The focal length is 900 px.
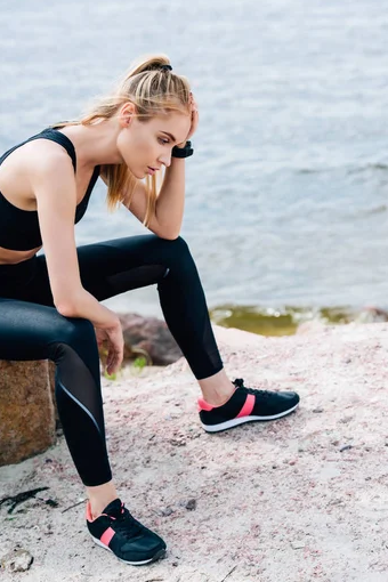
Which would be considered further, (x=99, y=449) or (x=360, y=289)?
(x=360, y=289)

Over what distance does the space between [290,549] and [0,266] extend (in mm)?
1561

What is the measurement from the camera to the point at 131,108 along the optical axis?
337cm

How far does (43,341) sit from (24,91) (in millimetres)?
12575

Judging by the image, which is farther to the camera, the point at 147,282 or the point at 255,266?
the point at 255,266

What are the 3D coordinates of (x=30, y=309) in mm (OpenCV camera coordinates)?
(-609, 70, 3356)

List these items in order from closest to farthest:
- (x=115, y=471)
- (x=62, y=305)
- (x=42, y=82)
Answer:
(x=62, y=305) < (x=115, y=471) < (x=42, y=82)

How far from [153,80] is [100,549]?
1.76 meters

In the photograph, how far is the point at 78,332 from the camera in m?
3.24

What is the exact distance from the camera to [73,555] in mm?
3331

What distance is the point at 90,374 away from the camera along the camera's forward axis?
324 centimetres

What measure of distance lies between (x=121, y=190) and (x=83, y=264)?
0.36 m

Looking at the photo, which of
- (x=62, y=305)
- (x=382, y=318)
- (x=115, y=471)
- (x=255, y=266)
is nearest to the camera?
(x=62, y=305)

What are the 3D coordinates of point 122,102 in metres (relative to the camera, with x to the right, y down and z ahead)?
(-0.27, -0.72, 3.41)

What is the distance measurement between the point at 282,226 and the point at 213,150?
2608mm

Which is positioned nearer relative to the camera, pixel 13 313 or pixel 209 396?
pixel 13 313

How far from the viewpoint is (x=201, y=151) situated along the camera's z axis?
482 inches

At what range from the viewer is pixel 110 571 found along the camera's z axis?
127 inches

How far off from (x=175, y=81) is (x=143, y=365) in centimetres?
301

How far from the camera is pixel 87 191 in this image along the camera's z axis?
361cm

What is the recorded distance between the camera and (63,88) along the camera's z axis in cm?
1514

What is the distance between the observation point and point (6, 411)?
12.5 feet

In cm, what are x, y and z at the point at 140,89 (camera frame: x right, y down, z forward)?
(-20, -75, 336)
